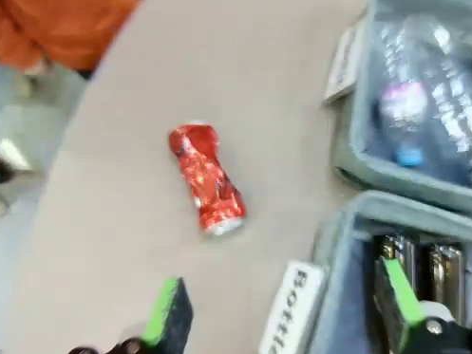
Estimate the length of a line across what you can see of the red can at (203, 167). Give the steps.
True span ~ 12.3 cm
Edges: (187, 124), (228, 230)
Span in the image = sqrt((228 - 187)**2 + (230 - 124)**2) = 114 px
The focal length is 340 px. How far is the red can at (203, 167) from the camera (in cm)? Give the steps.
Distance = focal length * true span / span in the image = 340 * 12.3 / 114 = 36.7 cm
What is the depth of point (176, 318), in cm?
12.1
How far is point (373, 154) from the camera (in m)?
0.409
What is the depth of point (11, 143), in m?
1.272
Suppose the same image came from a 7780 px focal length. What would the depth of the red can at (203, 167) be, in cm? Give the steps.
Distance = focal length * true span / span in the image = 7780 * 12.3 / 114 = 839.4 cm
